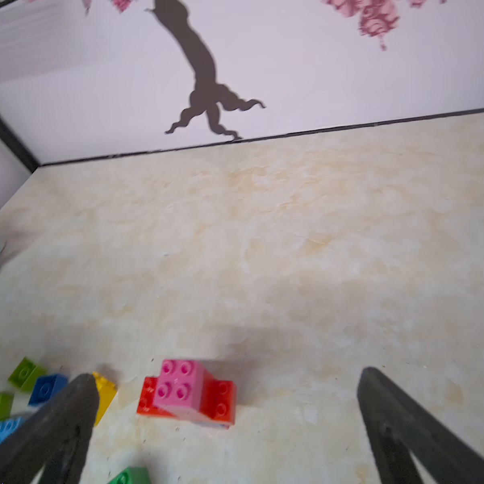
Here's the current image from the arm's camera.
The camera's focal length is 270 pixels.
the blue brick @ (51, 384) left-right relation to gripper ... left
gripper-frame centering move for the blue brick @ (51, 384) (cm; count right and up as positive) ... (-23, -23)
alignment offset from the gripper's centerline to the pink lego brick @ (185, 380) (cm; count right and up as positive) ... (-4, -11)
